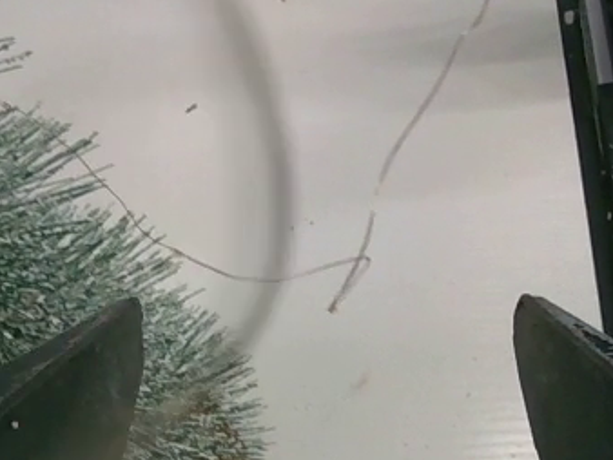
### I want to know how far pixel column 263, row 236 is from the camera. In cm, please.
roughly 45 centimetres

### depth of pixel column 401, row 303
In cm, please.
roughly 39 centimetres

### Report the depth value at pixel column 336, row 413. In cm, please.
roughly 36 centimetres

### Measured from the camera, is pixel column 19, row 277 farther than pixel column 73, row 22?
no

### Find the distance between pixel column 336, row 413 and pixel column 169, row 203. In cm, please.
roughly 20 centimetres

